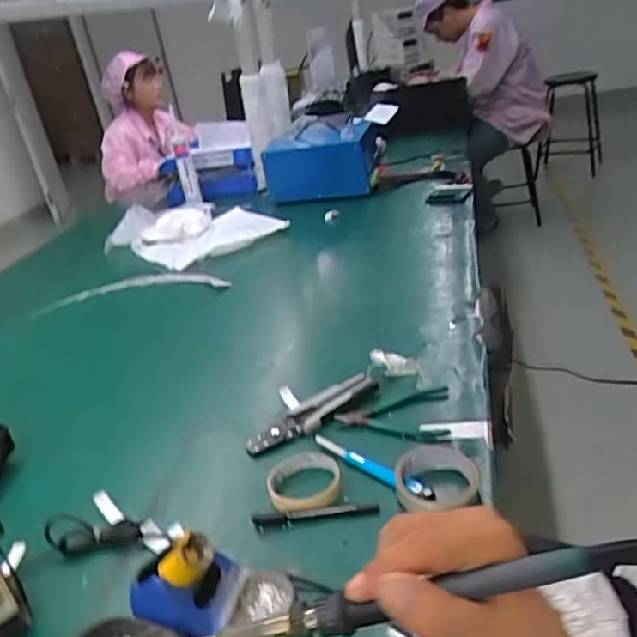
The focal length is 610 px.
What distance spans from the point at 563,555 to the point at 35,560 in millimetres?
575

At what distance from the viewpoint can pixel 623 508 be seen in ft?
5.543

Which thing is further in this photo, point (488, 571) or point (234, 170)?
point (234, 170)

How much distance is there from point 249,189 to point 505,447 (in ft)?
3.400

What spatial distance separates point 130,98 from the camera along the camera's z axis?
212.5 centimetres

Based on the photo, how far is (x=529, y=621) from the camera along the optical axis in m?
0.323

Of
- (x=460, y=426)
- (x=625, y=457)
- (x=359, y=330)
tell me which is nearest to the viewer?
(x=460, y=426)

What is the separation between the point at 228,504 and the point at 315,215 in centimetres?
95.2

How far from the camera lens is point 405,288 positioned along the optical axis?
3.726 feet

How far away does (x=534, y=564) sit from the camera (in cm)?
29.9

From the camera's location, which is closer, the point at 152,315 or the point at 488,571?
the point at 488,571

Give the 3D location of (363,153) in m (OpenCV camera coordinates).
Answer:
(0.123, -0.450, 1.664)

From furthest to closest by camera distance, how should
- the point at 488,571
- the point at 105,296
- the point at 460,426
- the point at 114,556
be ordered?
the point at 105,296
the point at 460,426
the point at 114,556
the point at 488,571

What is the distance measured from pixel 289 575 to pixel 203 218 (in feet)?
3.547

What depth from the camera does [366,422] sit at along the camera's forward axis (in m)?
0.780

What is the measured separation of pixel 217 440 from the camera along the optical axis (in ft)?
2.526

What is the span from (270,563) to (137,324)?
0.824 meters

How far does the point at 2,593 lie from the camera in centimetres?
54.8

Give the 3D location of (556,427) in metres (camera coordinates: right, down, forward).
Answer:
(0.643, 0.293, 1.650)

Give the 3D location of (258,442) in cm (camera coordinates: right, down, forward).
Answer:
(-7.6, 15.7, 77.5)

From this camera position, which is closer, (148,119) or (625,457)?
(625,457)

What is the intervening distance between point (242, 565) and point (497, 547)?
347 millimetres

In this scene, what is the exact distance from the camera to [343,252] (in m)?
1.359
